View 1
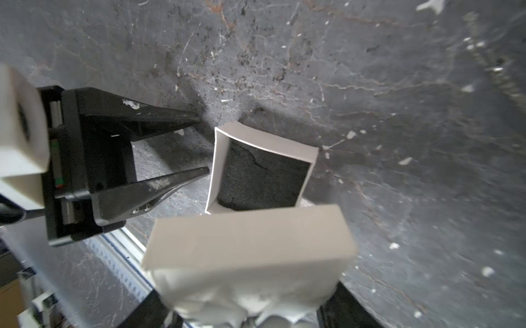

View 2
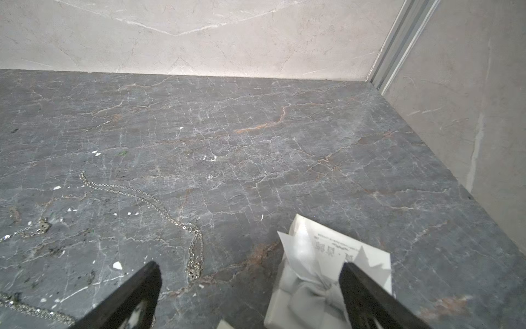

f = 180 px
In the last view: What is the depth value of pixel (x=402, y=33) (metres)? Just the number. 0.362
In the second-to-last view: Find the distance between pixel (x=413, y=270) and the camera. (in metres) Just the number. 0.138
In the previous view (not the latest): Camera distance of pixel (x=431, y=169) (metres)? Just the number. 0.117
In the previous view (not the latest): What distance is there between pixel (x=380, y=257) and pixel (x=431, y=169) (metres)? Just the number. 0.073
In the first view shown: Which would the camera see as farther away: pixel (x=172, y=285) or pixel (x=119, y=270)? pixel (x=119, y=270)
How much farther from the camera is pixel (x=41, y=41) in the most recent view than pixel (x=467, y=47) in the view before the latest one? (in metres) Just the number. 0.251
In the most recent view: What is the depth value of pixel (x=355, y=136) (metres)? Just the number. 0.284
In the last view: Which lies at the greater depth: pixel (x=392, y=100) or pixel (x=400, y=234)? pixel (x=392, y=100)
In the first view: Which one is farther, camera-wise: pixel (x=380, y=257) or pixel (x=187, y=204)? pixel (x=187, y=204)
